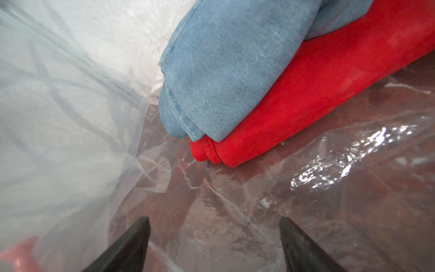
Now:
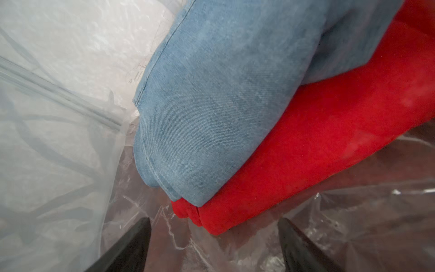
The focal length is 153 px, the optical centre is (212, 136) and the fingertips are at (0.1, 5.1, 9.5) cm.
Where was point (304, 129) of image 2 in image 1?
[310, 71]
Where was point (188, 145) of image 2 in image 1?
[214, 85]
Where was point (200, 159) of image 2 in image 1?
[222, 97]
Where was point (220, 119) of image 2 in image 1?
[243, 60]
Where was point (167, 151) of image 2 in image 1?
[194, 94]
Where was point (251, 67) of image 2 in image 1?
[273, 11]
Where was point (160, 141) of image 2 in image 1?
[187, 88]
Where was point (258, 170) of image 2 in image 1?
[270, 107]
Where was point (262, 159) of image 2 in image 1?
[274, 98]
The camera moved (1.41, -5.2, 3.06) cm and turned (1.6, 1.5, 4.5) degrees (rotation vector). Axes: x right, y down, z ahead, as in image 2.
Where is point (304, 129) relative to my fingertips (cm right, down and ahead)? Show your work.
Same point in image 1: (310, 71)
Lens distortion: small
Without the rotation = (310, 71) rotated by (-1.6, -1.5, -4.5) degrees = (298, 70)
Disparity in y = 70 − 129 = -59 px
Pixels from centre = 70 − 136 = -66 px
Depth = (focal length × move down − pixels from centre × move ahead) ÷ disparity = (153 × (-5.2) − (-66) × 3.06) ÷ (-59) = (-795.6 − (-201.96)) ÷ (-59) = -593.64 ÷ (-59) = 10.1 cm
Right of the camera = (x − centre x) × depth ÷ focal length = (304 − 212) × 10.1 ÷ 153 = 6.1 cm
Down from the camera = (y − centre y) × depth ÷ focal length = (129 − 136) × 10.1 ÷ 153 = -0.5 cm
Offset = (right, down, depth) − fingertips = (6.1, -0.5, 10.1) − (0.1, 5.1, 9.5) = (6.0, -5.6, 0.6) cm
Between the fingers? no
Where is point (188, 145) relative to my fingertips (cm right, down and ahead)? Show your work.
Same point in image 1: (214, 85)
Lens distortion: small, but non-square pixels can throw off triangulation
Depth ≈ 13.4 cm
Right of the camera = (x − centre x) × depth ÷ focal length = (188 − 212) × 13.4 ÷ 153 = -2.1 cm
Down from the camera = (y − centre y) × depth ÷ focal length = (145 − 136) × 13.4 ÷ 153 = 0.8 cm
Offset = (right, down, depth) − fingertips = (-2.1, 0.8, 13.4) − (0.1, 5.1, 9.5) = (-2.2, -4.3, 3.9) cm
Between the fingers? no
